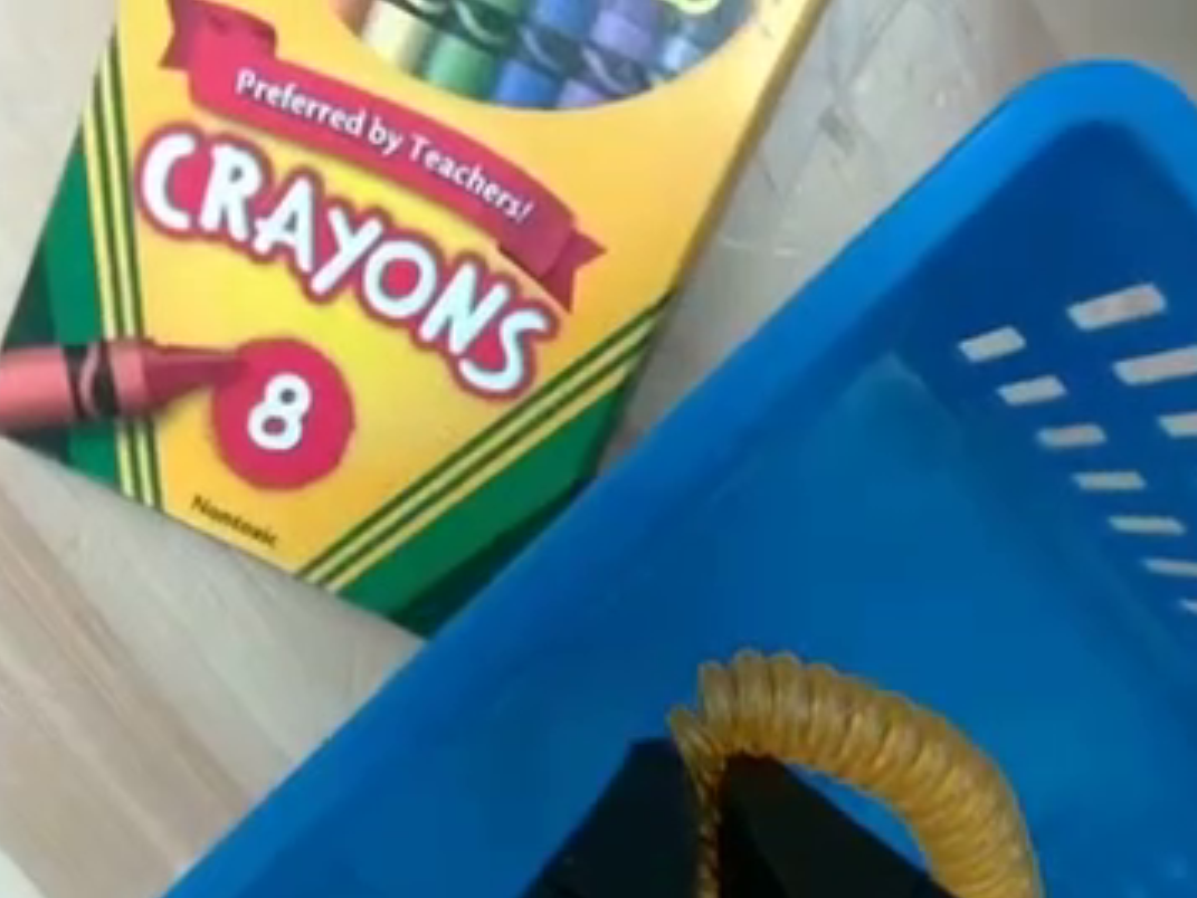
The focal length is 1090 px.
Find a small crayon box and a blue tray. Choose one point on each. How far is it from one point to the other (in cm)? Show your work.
Small crayon box: pixel (400, 179), depth: about 12.5 cm
Blue tray: pixel (1071, 484), depth: about 13.0 cm
Gap in the image plane: about 8.7 cm
Depth gap = 13.0 - 12.5 = 0.5 cm
Distance = sqrt(gap in the image plane^2 + depth gap^2) = sqrt(8.7^2 + 0.5^2) = 8.7 cm
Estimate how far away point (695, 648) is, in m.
0.144
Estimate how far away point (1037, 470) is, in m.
0.134
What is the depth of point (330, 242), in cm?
12.7
